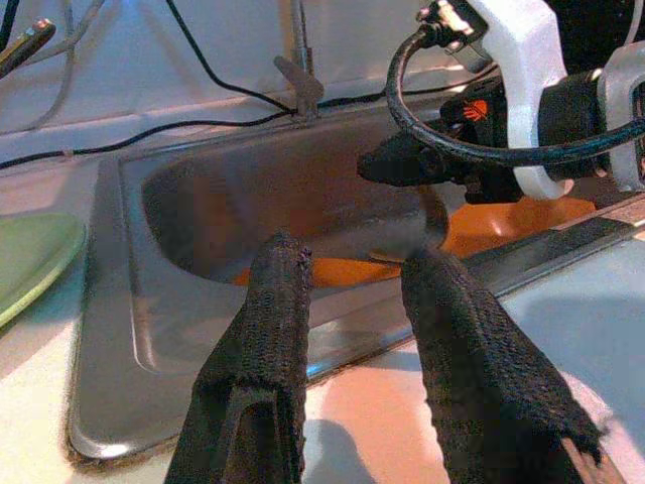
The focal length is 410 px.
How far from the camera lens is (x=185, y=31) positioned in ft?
1.394

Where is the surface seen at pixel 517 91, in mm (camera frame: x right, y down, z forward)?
(82, -66, 175)

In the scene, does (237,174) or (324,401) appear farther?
(237,174)

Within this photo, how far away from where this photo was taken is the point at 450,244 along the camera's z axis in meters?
0.525

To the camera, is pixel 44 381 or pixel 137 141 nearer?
pixel 44 381

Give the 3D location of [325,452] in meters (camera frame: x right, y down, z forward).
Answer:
(0.000, 0.055, 0.109)

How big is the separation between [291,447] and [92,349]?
0.124 metres

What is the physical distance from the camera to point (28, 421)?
128 millimetres

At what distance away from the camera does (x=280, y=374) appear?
6.1cm

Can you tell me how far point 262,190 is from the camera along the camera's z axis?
503 mm

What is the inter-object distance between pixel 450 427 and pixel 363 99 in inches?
24.06

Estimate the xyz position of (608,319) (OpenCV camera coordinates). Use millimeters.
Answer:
(100, 26, 144)

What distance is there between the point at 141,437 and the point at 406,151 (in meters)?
0.193

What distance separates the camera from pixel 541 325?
5.68 inches

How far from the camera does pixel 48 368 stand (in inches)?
5.91

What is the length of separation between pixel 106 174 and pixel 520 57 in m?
0.358

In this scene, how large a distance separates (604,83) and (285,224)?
16.28 inches

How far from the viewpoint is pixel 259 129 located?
0.500m

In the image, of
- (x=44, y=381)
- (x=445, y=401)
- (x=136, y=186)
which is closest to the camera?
(x=445, y=401)

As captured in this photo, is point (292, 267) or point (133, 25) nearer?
point (292, 267)

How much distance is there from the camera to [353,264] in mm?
545

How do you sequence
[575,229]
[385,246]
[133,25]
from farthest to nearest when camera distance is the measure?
1. [385,246]
2. [133,25]
3. [575,229]

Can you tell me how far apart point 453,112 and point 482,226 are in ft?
1.192
